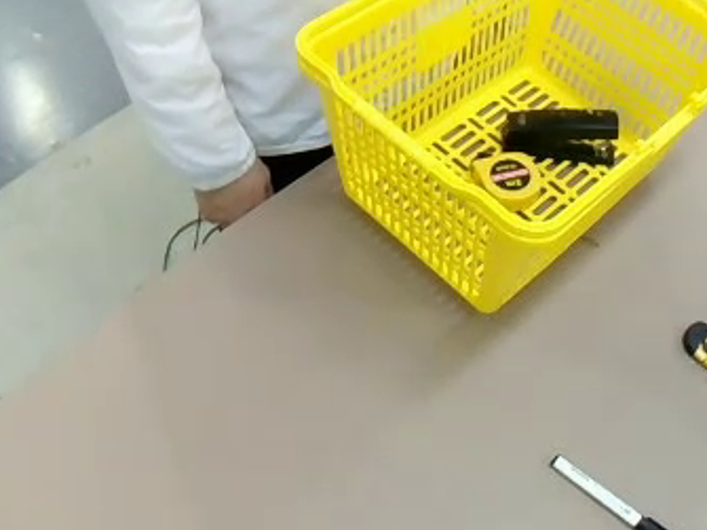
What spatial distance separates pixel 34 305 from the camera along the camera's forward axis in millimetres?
1620

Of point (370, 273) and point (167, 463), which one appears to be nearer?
point (167, 463)

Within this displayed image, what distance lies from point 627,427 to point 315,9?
46.7cm

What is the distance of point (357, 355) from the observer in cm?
64.4

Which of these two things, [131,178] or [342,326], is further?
[131,178]

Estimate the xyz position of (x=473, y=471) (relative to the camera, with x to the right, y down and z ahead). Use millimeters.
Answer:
(95, 165, 592)

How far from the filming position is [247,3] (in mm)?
659

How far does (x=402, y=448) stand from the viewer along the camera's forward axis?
602mm

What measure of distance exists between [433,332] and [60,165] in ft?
4.789

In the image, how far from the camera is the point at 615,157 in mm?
768

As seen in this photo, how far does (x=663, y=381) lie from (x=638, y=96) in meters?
0.298

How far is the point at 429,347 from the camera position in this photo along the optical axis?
0.650 meters

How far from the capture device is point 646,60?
0.705 meters

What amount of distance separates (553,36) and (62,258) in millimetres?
1283

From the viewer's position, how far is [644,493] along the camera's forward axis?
58.2 centimetres

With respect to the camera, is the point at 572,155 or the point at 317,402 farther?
the point at 572,155

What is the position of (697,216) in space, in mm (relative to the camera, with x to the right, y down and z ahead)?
(353, -56, 735)

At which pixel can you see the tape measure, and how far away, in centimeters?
(516, 174), 73.0 centimeters
